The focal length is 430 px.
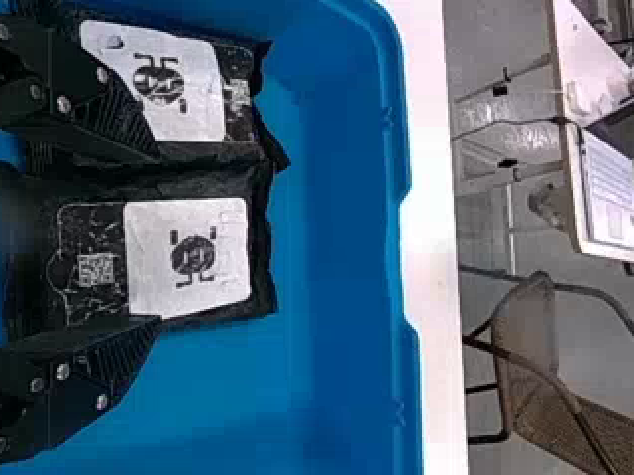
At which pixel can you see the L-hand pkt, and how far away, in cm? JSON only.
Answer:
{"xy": [171, 88], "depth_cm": 21.4}

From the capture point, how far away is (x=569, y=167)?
88.6 cm

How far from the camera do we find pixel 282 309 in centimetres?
29.2

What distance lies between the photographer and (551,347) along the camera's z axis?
143.1cm

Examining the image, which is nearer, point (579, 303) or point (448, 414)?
point (448, 414)

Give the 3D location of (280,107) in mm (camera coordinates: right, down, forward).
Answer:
(-27, -93, 306)

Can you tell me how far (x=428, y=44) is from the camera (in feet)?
1.495

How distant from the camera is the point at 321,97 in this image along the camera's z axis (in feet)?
1.010

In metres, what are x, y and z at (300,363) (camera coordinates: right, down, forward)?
(-0.012, 0.087, 0.297)

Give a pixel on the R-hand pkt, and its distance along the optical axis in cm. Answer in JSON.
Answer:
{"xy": [191, 260], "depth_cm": 22.0}

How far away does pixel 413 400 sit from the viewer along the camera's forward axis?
254 mm

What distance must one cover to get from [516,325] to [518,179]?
0.441 meters

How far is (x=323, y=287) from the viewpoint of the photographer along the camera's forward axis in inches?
11.69

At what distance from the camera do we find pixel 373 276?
0.270 meters

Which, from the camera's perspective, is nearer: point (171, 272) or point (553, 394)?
point (171, 272)

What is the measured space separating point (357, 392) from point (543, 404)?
1.284 metres

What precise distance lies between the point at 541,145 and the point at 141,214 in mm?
2904

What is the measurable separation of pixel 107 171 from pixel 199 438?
0.519 ft

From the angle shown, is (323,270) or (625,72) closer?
(323,270)
